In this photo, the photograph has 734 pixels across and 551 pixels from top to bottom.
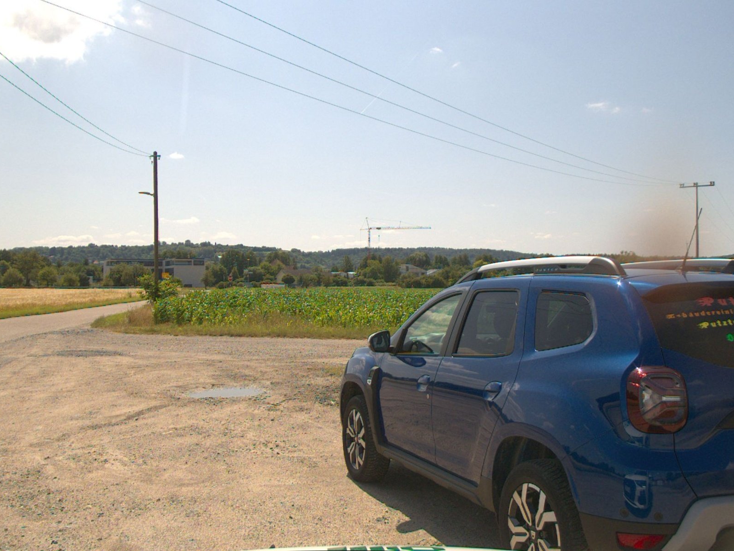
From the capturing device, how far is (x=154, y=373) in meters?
12.8

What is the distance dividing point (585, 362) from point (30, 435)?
6287 mm

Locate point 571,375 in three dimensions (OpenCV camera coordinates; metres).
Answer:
(0.97, 0.45, 3.54)

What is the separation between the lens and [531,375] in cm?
384

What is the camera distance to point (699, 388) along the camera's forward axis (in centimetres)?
314

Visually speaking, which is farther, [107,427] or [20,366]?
[20,366]

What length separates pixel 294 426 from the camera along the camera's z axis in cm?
839

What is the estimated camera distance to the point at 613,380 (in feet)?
10.9

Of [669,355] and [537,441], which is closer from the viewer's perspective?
[669,355]

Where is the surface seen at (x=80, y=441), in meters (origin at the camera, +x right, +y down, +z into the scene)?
(-2.87, 1.59, 7.36)

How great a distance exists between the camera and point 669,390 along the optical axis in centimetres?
313

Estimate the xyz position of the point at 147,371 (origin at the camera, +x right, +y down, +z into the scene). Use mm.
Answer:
(-3903, 1625, 13112)

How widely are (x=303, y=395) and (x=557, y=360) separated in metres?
7.01

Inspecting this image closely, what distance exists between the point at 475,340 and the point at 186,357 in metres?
11.6

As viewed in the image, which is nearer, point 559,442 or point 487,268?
point 559,442

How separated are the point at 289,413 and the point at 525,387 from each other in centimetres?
554

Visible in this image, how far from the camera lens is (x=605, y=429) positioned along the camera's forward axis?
339cm

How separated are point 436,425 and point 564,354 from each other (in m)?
1.29

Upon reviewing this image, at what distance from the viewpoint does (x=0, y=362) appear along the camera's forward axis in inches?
545

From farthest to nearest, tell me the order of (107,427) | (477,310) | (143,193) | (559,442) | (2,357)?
1. (143,193)
2. (2,357)
3. (107,427)
4. (477,310)
5. (559,442)

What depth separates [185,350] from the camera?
17.0m

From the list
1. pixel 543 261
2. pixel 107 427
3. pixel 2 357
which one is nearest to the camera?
pixel 543 261

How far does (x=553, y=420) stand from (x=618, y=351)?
453 millimetres
